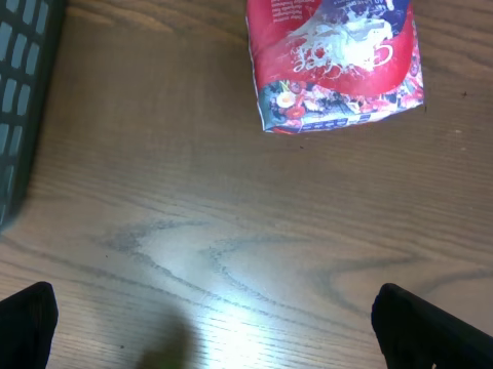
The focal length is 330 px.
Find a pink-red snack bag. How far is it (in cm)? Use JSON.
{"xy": [336, 49], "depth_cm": 26.2}
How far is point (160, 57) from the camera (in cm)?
33.2
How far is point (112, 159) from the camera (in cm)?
34.1
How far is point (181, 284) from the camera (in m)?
0.345
